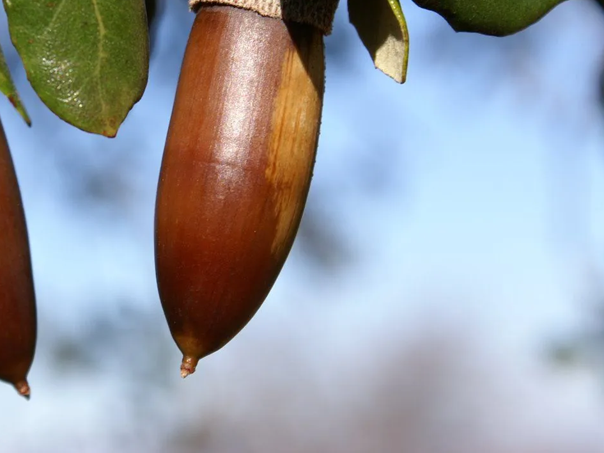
Looking at this photo, what's the depth of the acorn shell near 235,171, in millimeters?

Around 128 millimeters.

If I'm looking through this camera, how far away is pixel 48,33, in millimeters?

Around 119 millimeters.

Distance from pixel 261,135 to the acorn shell near 235,171, in millimeters?

Around 4 millimeters.

How far does the camera sit from pixel 261,135, in millimeters?

Around 128 millimeters.

